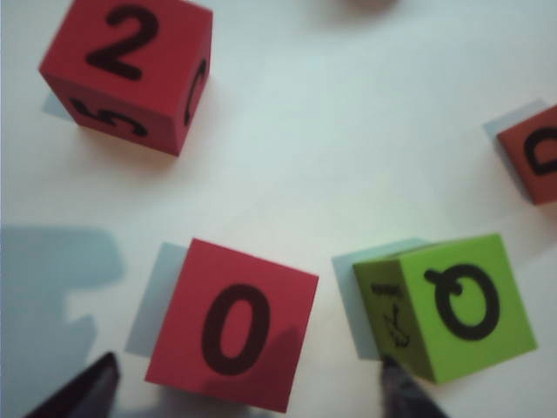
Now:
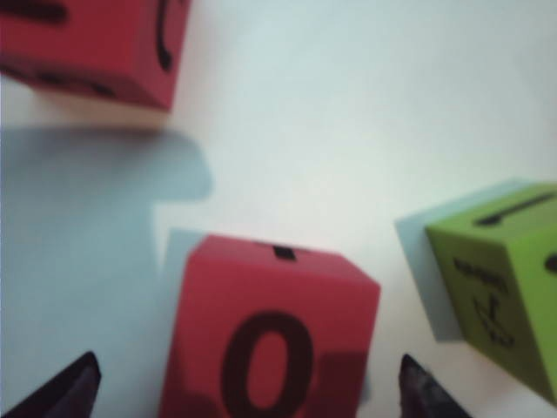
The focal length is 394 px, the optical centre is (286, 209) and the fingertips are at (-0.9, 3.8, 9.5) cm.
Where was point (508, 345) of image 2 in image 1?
[406, 344]
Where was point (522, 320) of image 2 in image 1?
[412, 316]
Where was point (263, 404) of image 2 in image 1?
[231, 354]
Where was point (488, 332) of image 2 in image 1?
[394, 340]
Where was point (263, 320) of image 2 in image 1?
[237, 289]
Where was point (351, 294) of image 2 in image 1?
[298, 280]
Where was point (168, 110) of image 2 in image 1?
[177, 156]
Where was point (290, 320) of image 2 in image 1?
[255, 293]
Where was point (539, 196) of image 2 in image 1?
[428, 245]
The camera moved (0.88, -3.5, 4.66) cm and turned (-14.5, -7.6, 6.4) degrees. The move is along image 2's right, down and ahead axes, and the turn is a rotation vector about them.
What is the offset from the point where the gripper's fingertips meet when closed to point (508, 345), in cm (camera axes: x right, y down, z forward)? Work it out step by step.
Same point in image 1: (406, 344)
Lens distortion: small
Without the rotation = (406, 344) rotated by (14.5, 7.6, -6.4) degrees = (468, 227)
Shift in y = 227 - 345 = -118 px
Pixels from centre = 227 - 209 = 18 px
Depth = (focal length · move down - pixels from centre · move ahead) / shift = (394 · (-3.5) - 18 · 4.66) / (-118) = (-1379 - 83.88) / (-118) = -1462.88 / (-118) = 12.4 cm
Right of the camera = (x - centre x) · depth / focal length = (508 - 286) · 12.4 / 394 = 7.0 cm
Down from the camera = (y - centre y) · depth / focal length = (345 - 209) · 12.4 / 394 = 4.3 cm
From the fingertips = (right, down, depth) - fingertips = (7.0, 4.3, 12.4) - (-0.9, 3.8, 9.5) = (7.9, 0.5, 2.9) cm
Between the fingers? no
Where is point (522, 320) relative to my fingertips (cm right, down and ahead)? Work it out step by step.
Same point in image 1: (412, 316)
Lens distortion: small
Without the rotation = (412, 316) rotated by (14.5, 7.6, -6.4) degrees = (474, 199)
Shift in y = 199 - 320 = -121 px
Pixels from centre = 199 - 209 = -10 px
Depth = (focal length · move down - pixels from centre · move ahead) / shift = (394 · (-3.5) - (-10) · 4.66) / (-121) = (-1379 - (-46.6)) / (-121) = -1332.4 / (-121) = 11.0 cm
Right of the camera = (x - centre x) · depth / focal length = (522 - 286) · 11.0 / 394 = 6.6 cm
Down from the camera = (y - centre y) · depth / focal length = (320 - 209) · 11.0 / 394 = 3.1 cm
From the fingertips = (right, down, depth) - fingertips = (6.6, 3.1, 11.0) - (-0.9, 3.8, 9.5) = (7.5, -0.7, 1.5) cm
Between the fingers? no
